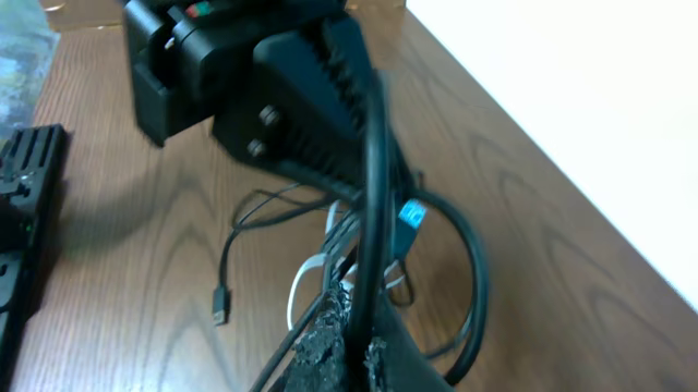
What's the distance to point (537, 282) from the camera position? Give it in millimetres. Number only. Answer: 435
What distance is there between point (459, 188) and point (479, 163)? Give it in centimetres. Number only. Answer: 6.9
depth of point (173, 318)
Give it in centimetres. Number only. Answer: 38.1
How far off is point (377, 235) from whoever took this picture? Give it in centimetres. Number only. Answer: 7.3
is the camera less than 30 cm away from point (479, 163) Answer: no
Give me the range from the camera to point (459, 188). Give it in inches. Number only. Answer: 20.7
